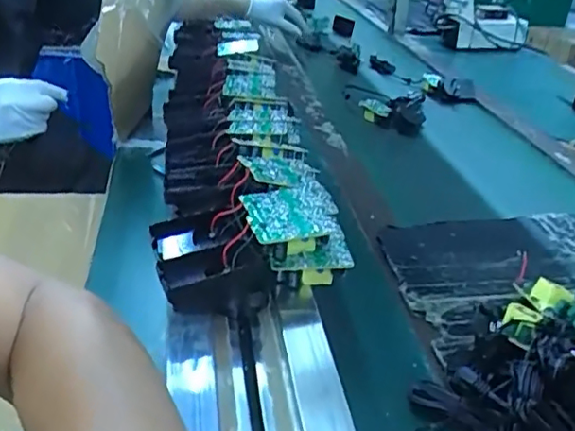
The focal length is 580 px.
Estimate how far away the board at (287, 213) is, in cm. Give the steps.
Edges: (252, 232), (334, 220)
Actual span ≈ 6.6 cm
Span in pixels = √((334 - 252)² + (232 - 220)²) = 83 px
Depth = focal length × actual span / span in pixels = 580 × 6.6 / 83 = 46.1 cm
